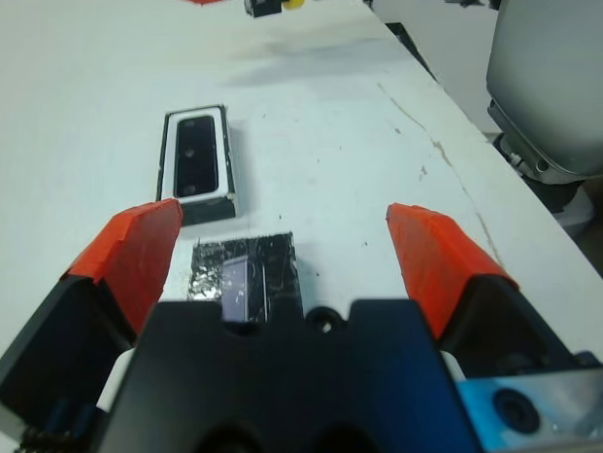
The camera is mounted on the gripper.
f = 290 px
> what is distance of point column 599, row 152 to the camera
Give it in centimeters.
19.4 centimeters
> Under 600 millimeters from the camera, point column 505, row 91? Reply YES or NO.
YES
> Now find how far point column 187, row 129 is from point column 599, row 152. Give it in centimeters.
28.3 centimeters
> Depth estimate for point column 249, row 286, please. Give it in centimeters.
13.5 centimeters
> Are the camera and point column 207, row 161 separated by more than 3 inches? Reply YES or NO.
YES
